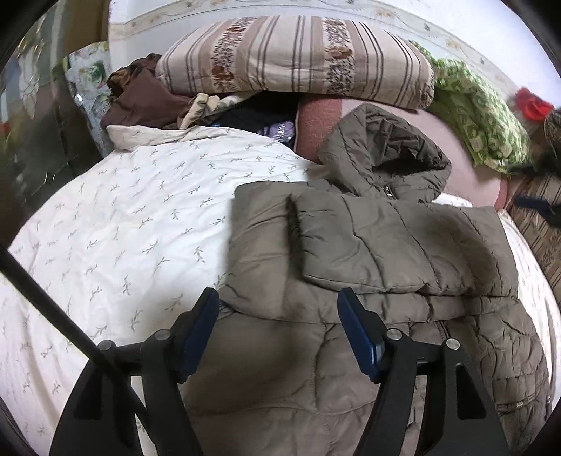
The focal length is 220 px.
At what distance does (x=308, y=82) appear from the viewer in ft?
1.375

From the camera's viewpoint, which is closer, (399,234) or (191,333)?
(191,333)

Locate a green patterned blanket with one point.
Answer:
(480, 112)

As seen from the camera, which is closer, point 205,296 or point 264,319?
point 205,296

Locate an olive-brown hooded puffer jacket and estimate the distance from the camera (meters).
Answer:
(368, 246), 0.201 meters

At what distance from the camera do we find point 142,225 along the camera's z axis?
28.3 centimetres

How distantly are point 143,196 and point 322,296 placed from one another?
350 millimetres

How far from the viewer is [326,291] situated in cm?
17.3

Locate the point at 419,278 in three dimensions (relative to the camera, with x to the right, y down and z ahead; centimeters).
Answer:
(13.7, 4.3, 17.5)

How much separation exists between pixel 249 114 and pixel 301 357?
1.894 feet

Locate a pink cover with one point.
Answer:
(466,168)

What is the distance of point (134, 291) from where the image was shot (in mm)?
202

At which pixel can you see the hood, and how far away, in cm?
[386,151], 39.1 cm

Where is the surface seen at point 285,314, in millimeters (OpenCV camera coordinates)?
(5, 66, 169)

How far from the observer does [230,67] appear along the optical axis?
1.325ft

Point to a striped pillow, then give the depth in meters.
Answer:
(298, 60), 0.384 meters

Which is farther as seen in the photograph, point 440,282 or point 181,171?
point 181,171

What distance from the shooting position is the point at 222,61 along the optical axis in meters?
0.390

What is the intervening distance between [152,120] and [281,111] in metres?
0.353

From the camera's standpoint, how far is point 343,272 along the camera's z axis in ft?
0.576

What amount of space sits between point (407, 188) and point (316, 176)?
0.184 m

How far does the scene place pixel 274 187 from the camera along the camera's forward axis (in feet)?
0.825
